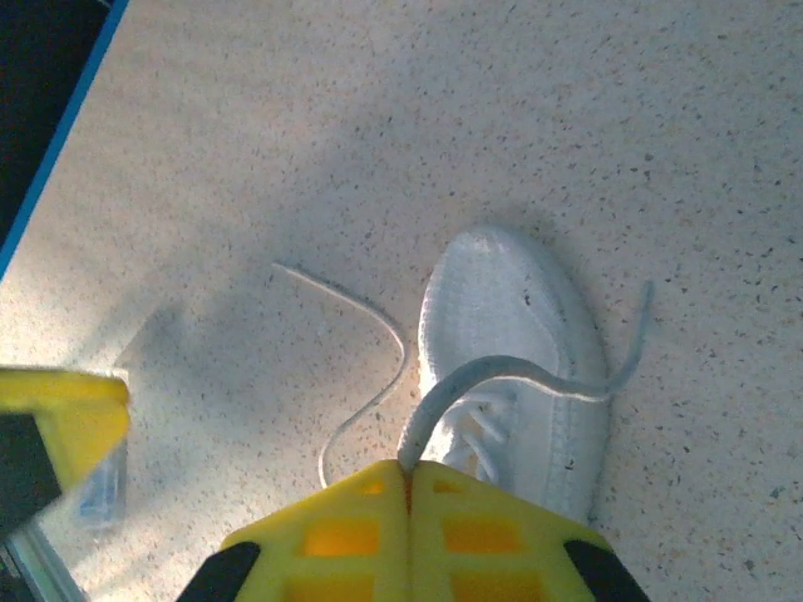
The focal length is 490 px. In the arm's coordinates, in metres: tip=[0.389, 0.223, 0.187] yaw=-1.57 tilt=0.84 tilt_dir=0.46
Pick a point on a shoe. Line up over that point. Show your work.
Shoe: pixel (499, 297)
Going straight down, the gripper lands at: (557, 461)
Offset right in the picture ≈ -0.021 m
Offset up in the picture ≈ 0.079 m
Picture right, in the arm's axes = (cos(yaw), sin(yaw)) = (cos(-1.57), sin(-1.57)) = (0.001, -1.000)
Picture up, in the arm's axes = (-sin(yaw), cos(yaw)) = (1.000, 0.001)
Move = offset right × picture right + offset up × picture up = -0.021 × (0.001, -1.000) + 0.079 × (1.000, 0.001) = (0.079, 0.021) m
Goal = tip + move = (0.389, 0.223) + (0.079, 0.021) = (0.468, 0.244) m
Length of the move = √(0.079² + 0.021²) = 0.082 m
Already lined up (within 0.02 m)? 0.082 ≥ 0.02, so no
